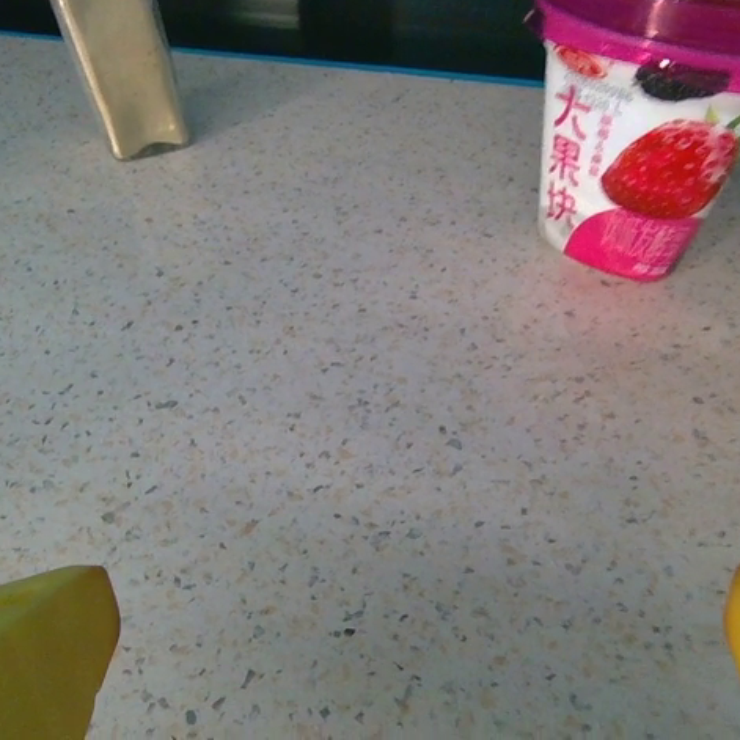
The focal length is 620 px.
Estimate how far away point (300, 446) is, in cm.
20.4
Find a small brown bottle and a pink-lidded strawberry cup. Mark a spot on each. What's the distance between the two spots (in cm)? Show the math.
Small brown bottle: at (118, 73), depth ~ 28.9 cm
Pink-lidded strawberry cup: at (668, 135), depth ~ 20.5 cm
Difference in the image plane ~ 23.4 cm
Depth difference = 28.9 - 20.5 = 8.4 cm
Total distance = sqrt(difference in the image plane**2 + depth difference**2) = sqrt(23.4**2 + 8.4**2) = 24.9 cm
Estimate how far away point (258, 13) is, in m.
0.424
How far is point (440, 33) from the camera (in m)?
0.412
